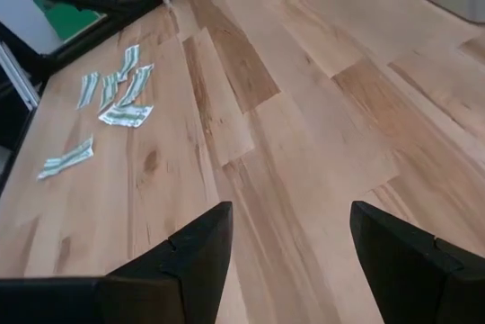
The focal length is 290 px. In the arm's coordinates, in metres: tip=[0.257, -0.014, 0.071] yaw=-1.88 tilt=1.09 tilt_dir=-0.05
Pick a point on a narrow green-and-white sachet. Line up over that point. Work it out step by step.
Narrow green-and-white sachet: pixel (54, 165)
Spot straight below the gripper: (350, 275)
Error right in the image ≈ -0.361 m
Error up in the image ≈ 0.183 m
Image right, in the arm's axes = (cos(yaw), sin(yaw)) = (cos(-1.88), sin(-1.88)) = (-0.304, -0.953)
Image up, in the arm's axes = (-sin(yaw), cos(yaw)) = (0.953, -0.304)
Move = error right × image right + error up × image up = -0.361 × (-0.304, -0.953) + 0.183 × (0.953, -0.304) = (0.284, 0.288) m
New position = tip + move = (0.257, -0.014) + (0.284, 0.288) = (0.541, 0.274) m
Distance to move = √(0.284² + 0.288²) = 0.404 m
Lined up before moving (within 0.02 m)? 0.404 ≥ 0.02, so no
